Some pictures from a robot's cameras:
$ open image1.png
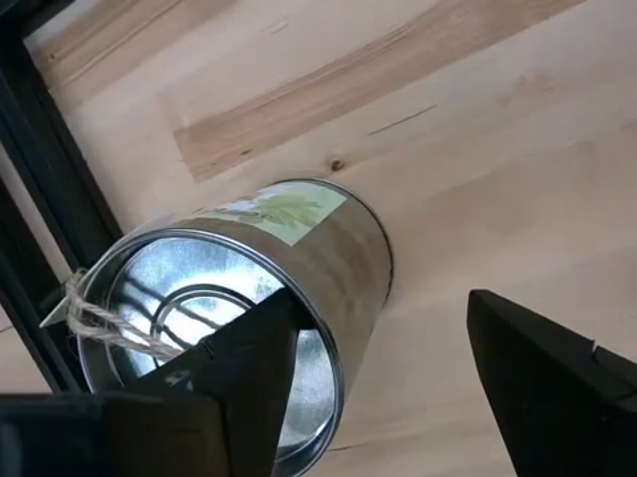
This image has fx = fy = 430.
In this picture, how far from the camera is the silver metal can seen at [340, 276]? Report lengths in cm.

12.1

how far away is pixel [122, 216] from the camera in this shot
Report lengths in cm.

22.6

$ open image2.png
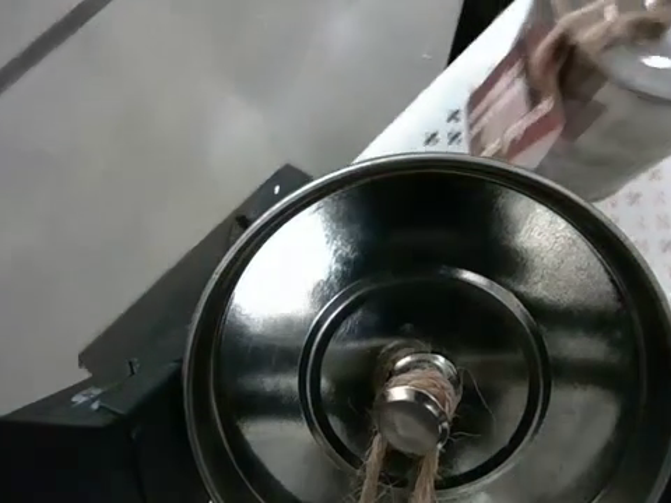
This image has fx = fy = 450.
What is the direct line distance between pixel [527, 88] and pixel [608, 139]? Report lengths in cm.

3.3

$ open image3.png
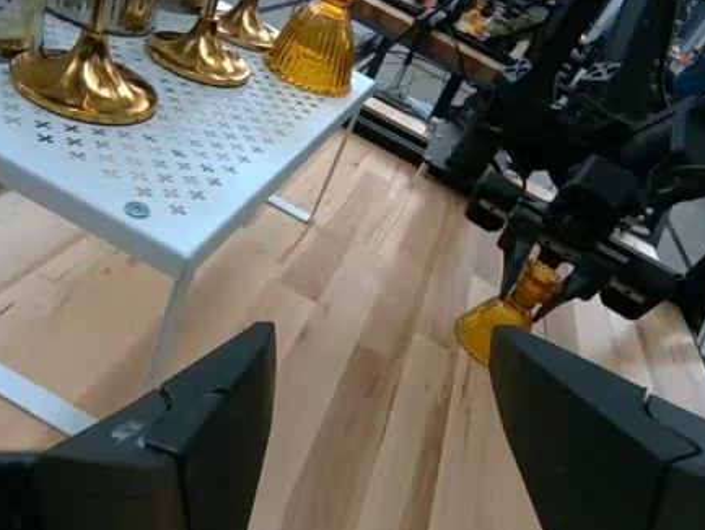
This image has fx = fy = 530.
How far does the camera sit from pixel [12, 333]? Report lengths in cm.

31.9

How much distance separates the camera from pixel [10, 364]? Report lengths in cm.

30.3

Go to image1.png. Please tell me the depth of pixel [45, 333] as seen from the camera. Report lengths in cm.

24.8

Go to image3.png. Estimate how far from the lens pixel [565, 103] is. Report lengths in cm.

53.6

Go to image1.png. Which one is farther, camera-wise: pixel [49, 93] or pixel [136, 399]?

pixel [49, 93]

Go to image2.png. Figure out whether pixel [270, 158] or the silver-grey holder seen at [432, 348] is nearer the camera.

silver-grey holder seen at [432, 348]

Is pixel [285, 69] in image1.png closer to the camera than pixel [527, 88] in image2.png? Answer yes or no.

no

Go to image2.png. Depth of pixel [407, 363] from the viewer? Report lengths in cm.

8.0

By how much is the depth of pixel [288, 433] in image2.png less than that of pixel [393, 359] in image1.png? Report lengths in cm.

11.8

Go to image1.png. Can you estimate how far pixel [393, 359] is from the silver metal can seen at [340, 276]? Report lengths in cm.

10.4

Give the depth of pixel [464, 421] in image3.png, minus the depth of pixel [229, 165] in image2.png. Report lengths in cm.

-86.3

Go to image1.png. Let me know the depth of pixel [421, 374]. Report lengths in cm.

20.5

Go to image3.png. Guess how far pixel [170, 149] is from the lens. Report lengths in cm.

25.1

